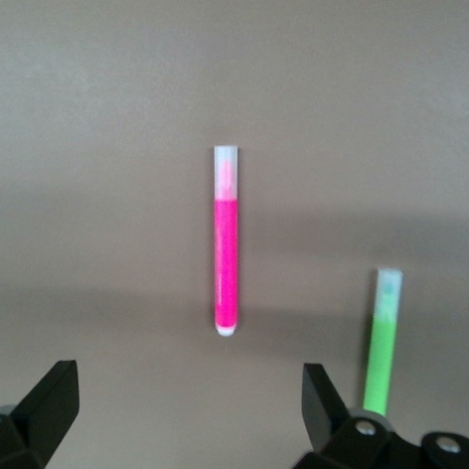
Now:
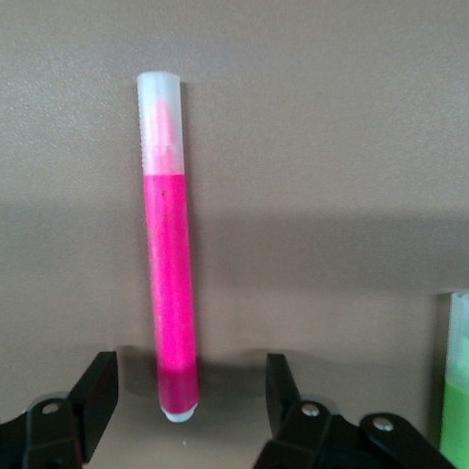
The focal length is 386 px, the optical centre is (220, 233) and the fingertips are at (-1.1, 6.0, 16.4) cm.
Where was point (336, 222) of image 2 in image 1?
[318, 225]
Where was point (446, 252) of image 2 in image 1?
[376, 246]
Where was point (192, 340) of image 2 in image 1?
[236, 289]
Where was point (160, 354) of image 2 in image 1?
[218, 295]
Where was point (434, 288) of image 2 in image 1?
[369, 266]
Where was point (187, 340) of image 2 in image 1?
[234, 289]
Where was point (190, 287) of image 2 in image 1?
[236, 261]
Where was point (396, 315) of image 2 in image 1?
[348, 280]
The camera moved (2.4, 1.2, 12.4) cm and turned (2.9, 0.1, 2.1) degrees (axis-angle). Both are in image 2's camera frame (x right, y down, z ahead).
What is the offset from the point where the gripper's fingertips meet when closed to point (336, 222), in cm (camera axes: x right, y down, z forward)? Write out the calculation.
Match in image 1: (318, 225)
Lens distortion: small
With the camera's turn undone = (318, 225) rotated by (-2.9, -0.1, -2.1) degrees = (317, 241)
Disparity in x = 317 - 336 = -19 px
Pixels from centre = 317 - 220 = 97 px
Depth = (focal length * move right - pixels from centre * move ahead) / disparity = (386 * 2.4 - 97 * 12.4) / (-19) = (926.4 - 1202.8) / (-19) = -276.4 / (-19) = 14.5 cm
Right of the camera = (x - centre x) * depth / focal length = (336 - 220) * 14.5 / 386 = 4.4 cm
Down from the camera = (y - centre y) * depth / focal length = (222 - 233) * 14.5 / 386 = -0.4 cm
Offset = (right, down, depth) - fingertips = (4.4, -0.4, 14.5) - (-1.1, 6.0, 16.4) = (5.5, -6.4, -1.9) cm
If I closed now, would that point be between the fingertips? no
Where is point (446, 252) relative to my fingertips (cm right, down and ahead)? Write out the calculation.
Match in image 1: (376, 246)
Lens distortion: small
With the camera's turn undone = (376, 246) rotated by (-2.9, -0.1, -2.1) degrees = (376, 260)
Disparity in x = 376 - 446 = -70 px
Pixels from centre = 376 - 220 = 156 px
Depth = (focal length * move right - pixels from centre * move ahead) / disparity = (386 * 2.4 - 156 * 12.4) / (-70) = (926.4 - 1934.4) / (-70) = -1008 / (-70) = 14.4 cm
Right of the camera = (x - centre x) * depth / focal length = (446 - 220) * 14.4 / 386 = 8.4 cm
Down from the camera = (y - centre y) * depth / focal length = (252 - 233) * 14.4 / 386 = 0.7 cm
Offset = (right, down, depth) - fingertips = (8.4, 0.7, 14.4) - (-1.1, 6.0, 16.4) = (9.5, -5.3, -2.0) cm
If I closed now, would that point be between the fingertips? no
